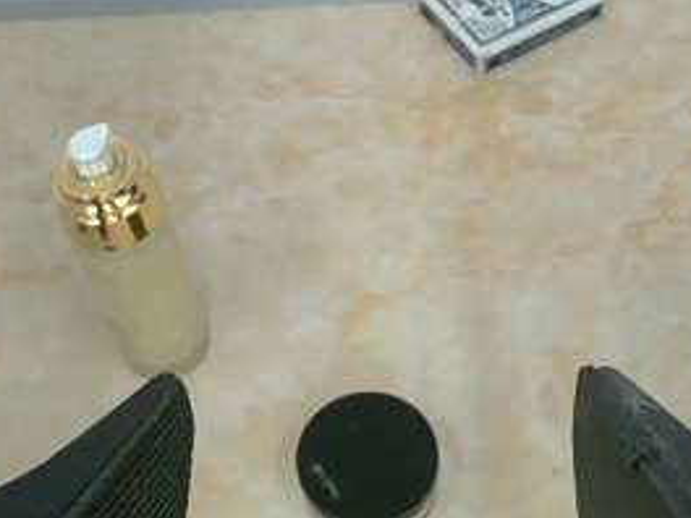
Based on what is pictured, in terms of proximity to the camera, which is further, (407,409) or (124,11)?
(124,11)

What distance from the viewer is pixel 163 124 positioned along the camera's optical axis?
63.9 cm

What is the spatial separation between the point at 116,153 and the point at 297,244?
0.17 metres

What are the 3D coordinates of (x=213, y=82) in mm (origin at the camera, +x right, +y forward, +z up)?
(-76, 654, 102)

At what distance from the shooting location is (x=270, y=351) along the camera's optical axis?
21.82 inches

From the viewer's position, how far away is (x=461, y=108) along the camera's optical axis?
0.63 metres

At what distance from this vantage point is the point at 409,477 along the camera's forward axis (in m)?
0.48

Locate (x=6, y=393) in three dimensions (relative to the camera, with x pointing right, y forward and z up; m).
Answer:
(-0.163, 0.552, -0.065)

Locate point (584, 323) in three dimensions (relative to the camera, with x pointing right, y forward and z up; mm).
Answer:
(117, 551, -31)

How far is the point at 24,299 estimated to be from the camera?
1.905ft

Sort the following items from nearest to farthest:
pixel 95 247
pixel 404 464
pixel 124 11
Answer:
1. pixel 95 247
2. pixel 404 464
3. pixel 124 11

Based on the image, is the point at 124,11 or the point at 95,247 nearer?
the point at 95,247

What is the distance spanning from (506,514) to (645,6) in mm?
329

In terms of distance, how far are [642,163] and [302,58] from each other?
204 millimetres

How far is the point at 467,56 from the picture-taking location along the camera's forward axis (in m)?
0.64

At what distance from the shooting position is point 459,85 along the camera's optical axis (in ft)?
2.11

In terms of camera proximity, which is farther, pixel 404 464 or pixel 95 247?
pixel 404 464

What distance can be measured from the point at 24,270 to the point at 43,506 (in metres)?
0.51

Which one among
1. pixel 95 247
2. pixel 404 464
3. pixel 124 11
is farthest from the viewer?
pixel 124 11

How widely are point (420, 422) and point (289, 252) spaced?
13.1 cm

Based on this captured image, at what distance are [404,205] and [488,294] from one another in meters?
0.07

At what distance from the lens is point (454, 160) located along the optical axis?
612 mm

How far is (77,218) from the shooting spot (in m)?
0.45
